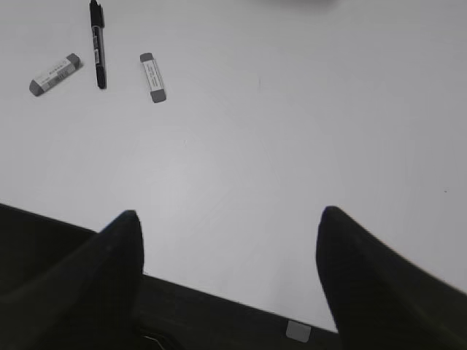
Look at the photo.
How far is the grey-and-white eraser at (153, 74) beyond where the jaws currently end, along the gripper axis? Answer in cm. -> 31.4 centimeters
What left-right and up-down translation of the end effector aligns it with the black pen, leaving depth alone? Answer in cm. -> 15.0 centimeters to the left and 1.8 centimeters up
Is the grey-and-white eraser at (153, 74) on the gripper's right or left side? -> left
